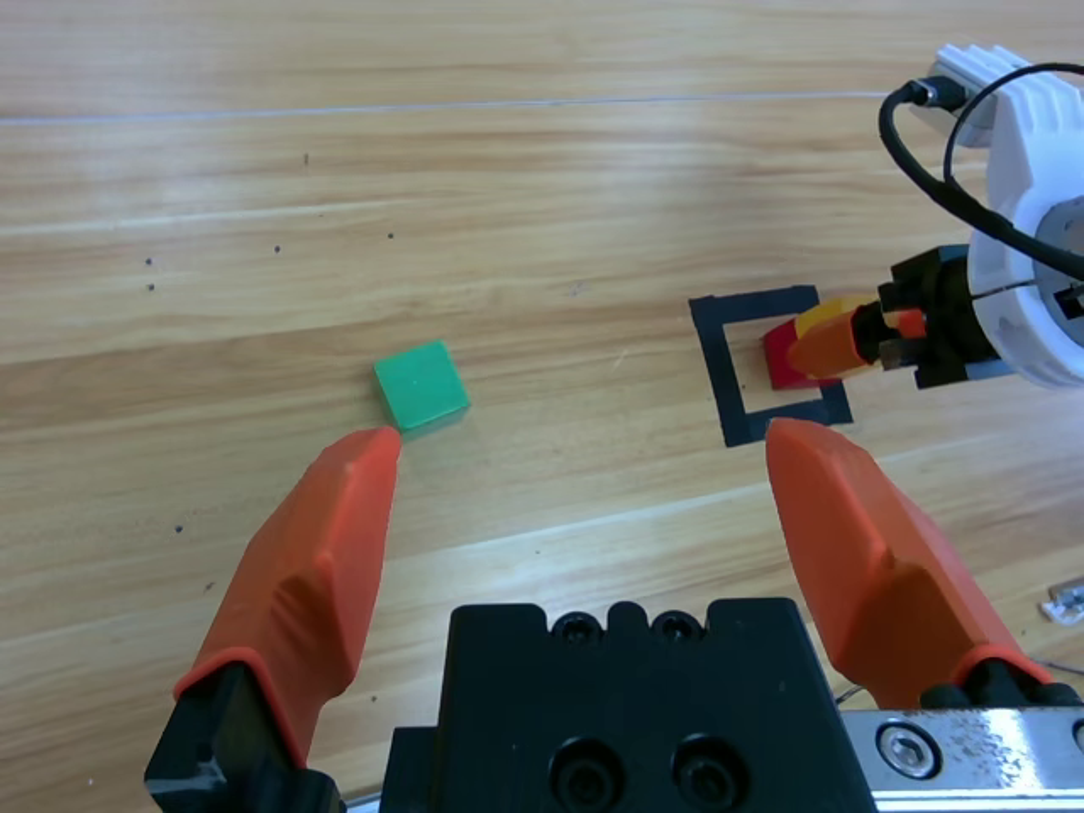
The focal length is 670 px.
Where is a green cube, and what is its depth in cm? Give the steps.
Pixel: (419, 387)
Endpoints: (408, 351), (435, 426)
Apparent size = sqrt((435 - 408)^2 + (426 - 351)^2) = 80 px
Physical size ≈ 4.3 cm
Depth = focal length * physical size / apparent size = 670 * 4.3 / 80 = 36.0 cm
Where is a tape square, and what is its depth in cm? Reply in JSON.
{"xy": [730, 380], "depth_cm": 44.5}
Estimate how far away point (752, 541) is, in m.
0.423
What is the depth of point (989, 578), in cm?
45.8
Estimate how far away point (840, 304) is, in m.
0.379
